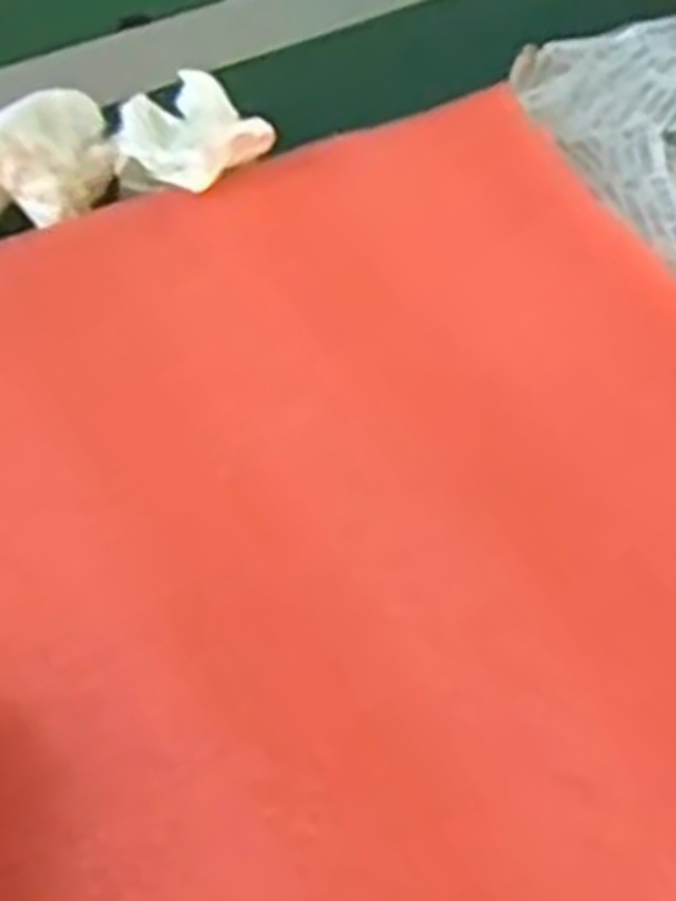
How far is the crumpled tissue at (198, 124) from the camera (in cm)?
37.2
